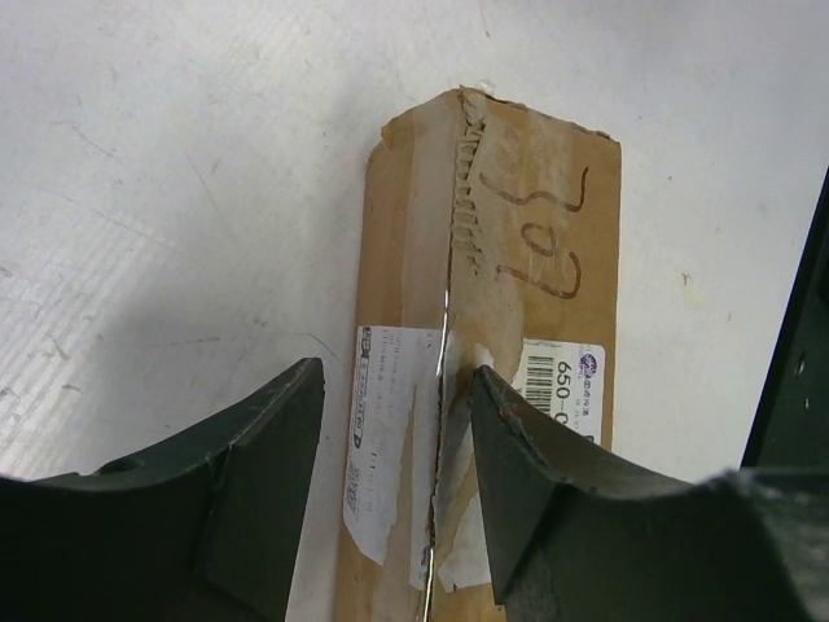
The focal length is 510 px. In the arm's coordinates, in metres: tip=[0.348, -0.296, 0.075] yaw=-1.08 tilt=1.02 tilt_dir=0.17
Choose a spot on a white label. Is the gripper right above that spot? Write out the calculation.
White label: at (395, 366)
Going straight down, the gripper lands at: (362, 370)
Error right in the image: about 0.006 m
Error up in the image: about 0.003 m
Image right, in the arm's axes = (cos(yaw), sin(yaw)) = (cos(-1.08), sin(-1.08)) = (0.471, -0.882)
Image up, in the arm's axes = (-sin(yaw), cos(yaw)) = (0.882, 0.471)
Move = error right * image right + error up * image up = 0.006 * (0.471, -0.882) + 0.003 * (0.882, 0.471) = (0.005, -0.004) m
Goal = tip + move = (0.348, -0.296) + (0.005, -0.004) = (0.353, -0.300) m
Distance to move = sqrt(0.005^2 + (-0.004)^2) = 0.006 m
Lined up (within 0.02 m)? 0.006 < 0.02, so yes
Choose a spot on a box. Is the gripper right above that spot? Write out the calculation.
Box: at (490, 255)
Going straight down, the gripper lands at: (362, 370)
Error right in the image: about 0.027 m
Error up in the image: about 0.036 m
Image right, in the arm's axes = (cos(yaw), sin(yaw)) = (cos(-1.08), sin(-1.08)) = (0.471, -0.882)
Image up, in the arm's axes = (-sin(yaw), cos(yaw)) = (0.882, 0.471)
Move = error right * image right + error up * image up = 0.027 * (0.471, -0.882) + 0.036 * (0.882, 0.471) = (0.044, -0.007) m
Goal = tip + move = (0.348, -0.296) + (0.044, -0.007) = (0.392, -0.303) m
Distance to move = sqrt(0.044^2 + (-0.007)^2) = 0.045 m
Lined up (within 0.02 m)? 0.045 >= 0.02, so no
